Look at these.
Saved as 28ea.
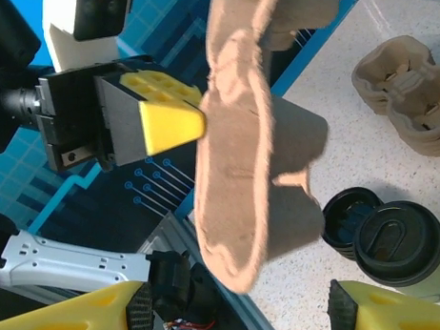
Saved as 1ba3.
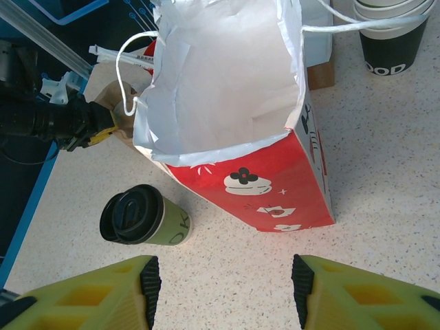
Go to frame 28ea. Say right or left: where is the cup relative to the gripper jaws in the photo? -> Right
